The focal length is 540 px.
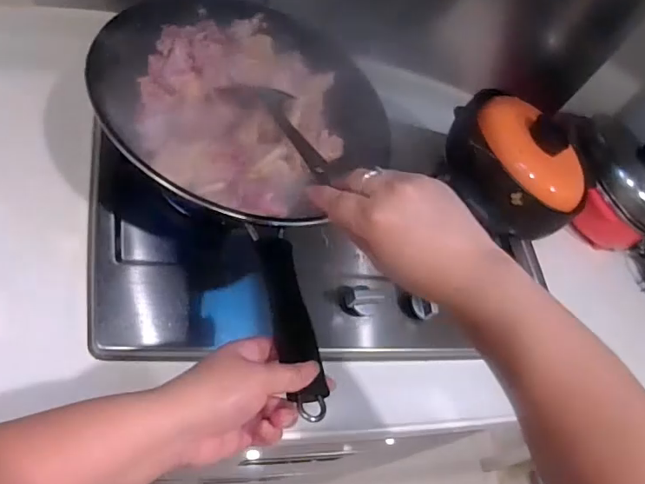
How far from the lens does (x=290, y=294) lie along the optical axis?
16.19 inches

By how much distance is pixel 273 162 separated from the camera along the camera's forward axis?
0.591 metres

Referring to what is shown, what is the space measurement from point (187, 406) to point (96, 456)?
0.060 m

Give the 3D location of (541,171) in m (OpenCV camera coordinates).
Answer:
(0.301, -0.102, 0.683)

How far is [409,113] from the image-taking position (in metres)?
0.865

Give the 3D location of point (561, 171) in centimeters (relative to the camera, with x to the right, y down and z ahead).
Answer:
(33.8, -10.5, 69.4)

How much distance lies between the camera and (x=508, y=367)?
0.299 m

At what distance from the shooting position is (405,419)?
0.600m

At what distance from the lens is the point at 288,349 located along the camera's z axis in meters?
0.378

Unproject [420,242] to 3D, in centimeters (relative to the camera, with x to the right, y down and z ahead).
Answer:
(5.8, -0.1, 31.3)

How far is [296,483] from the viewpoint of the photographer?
132.6 centimetres

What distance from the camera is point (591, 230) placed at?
1.026 meters

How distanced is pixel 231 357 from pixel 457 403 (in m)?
0.456

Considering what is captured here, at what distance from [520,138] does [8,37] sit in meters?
0.697

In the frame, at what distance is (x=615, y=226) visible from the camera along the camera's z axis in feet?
3.175
